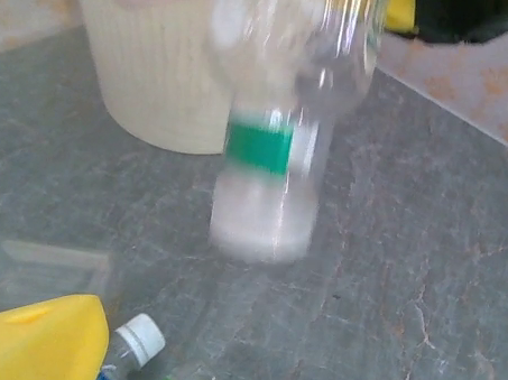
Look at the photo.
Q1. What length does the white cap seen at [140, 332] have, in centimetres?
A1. 3.0 cm

